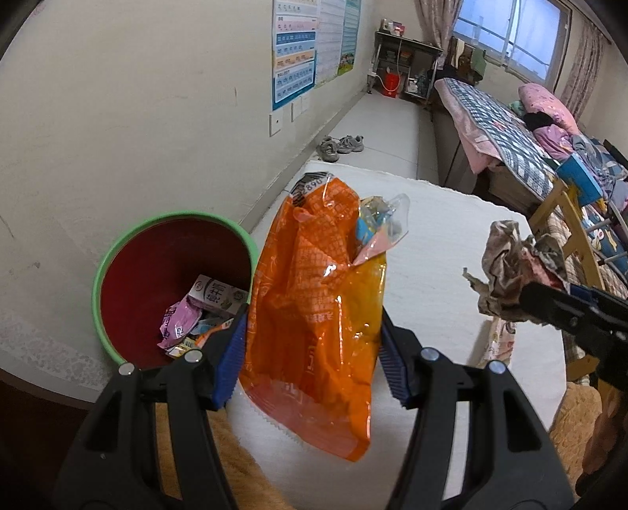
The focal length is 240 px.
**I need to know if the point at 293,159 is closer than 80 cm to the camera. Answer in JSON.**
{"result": false}

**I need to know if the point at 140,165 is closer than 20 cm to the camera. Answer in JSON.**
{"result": false}

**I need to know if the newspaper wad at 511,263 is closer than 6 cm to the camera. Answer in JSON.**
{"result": false}

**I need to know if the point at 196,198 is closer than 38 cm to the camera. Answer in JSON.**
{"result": false}

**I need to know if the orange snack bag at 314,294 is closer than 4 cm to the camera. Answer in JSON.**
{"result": false}

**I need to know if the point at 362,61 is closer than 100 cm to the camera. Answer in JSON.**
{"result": false}

